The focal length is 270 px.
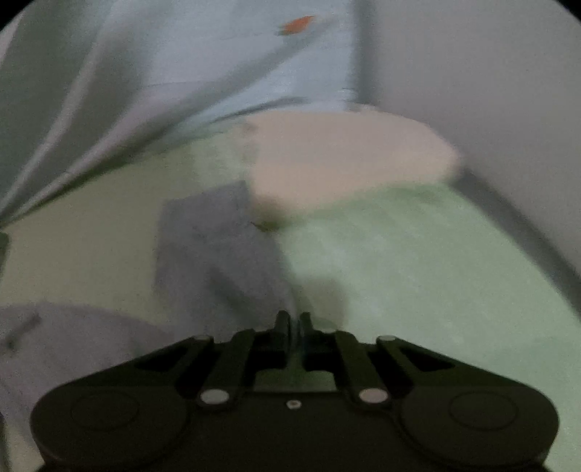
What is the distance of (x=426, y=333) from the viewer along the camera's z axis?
0.159 meters

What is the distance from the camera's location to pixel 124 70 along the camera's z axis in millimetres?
275

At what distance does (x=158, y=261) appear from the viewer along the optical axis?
0.204m

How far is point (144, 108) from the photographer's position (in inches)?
13.19

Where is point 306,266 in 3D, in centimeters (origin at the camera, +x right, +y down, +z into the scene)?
(0.6, 0.9, 20.3)

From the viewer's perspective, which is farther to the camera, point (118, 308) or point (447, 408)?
point (118, 308)

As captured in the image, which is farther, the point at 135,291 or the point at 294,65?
the point at 294,65

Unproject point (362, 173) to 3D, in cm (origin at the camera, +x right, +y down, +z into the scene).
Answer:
(5.8, -7.4, 23.5)

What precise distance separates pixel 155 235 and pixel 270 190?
119 millimetres

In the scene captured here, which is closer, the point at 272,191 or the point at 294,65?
the point at 272,191

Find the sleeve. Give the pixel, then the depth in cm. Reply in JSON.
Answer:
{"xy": [218, 247], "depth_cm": 19.8}

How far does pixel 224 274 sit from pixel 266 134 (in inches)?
7.19

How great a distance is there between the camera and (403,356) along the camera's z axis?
0.074 metres

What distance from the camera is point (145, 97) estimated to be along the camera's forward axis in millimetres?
326

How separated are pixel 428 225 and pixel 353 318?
12.5cm

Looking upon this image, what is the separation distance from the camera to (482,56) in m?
0.211

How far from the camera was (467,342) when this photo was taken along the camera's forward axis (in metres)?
0.150

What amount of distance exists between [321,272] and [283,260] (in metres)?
0.030
